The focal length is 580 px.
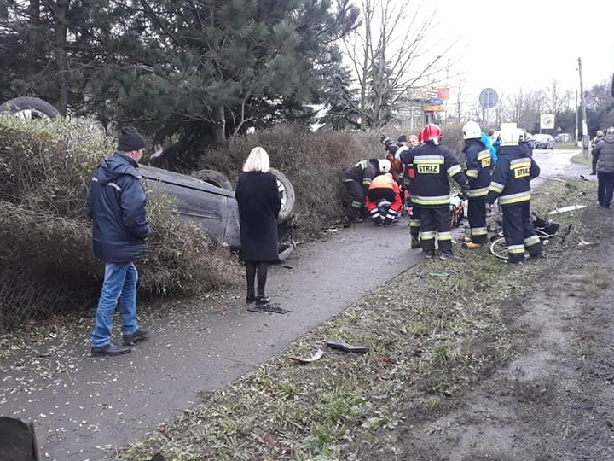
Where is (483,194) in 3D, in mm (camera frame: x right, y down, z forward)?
(2778, -571, 9271)

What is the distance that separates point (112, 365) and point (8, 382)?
770 millimetres

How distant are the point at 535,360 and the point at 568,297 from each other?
7.11ft

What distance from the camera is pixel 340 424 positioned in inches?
150

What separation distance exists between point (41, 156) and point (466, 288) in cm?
504

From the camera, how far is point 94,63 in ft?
35.2

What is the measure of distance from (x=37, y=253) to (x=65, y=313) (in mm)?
990

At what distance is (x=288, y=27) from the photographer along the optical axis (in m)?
9.80

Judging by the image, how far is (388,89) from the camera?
19.2m

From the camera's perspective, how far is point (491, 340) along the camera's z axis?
17.9ft

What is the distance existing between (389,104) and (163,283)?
50.0ft

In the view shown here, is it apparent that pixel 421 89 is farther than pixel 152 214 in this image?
Yes

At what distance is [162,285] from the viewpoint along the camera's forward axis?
19.9 feet

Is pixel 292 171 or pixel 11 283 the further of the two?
pixel 292 171

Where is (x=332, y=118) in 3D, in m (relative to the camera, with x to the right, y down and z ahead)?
(0.85, -3.81, 19.75)

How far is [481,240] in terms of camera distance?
9.69m

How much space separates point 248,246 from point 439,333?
2.14 m

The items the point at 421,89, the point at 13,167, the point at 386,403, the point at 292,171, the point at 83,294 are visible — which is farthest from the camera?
the point at 421,89

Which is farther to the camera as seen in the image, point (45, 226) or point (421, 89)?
point (421, 89)

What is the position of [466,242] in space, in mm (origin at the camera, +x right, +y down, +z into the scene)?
(2667, 207, 9836)

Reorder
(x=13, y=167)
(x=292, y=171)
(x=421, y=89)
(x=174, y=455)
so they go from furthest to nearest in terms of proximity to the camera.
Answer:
(x=421, y=89) → (x=292, y=171) → (x=13, y=167) → (x=174, y=455)

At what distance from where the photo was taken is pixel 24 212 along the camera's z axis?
479cm

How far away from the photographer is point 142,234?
4.76 meters
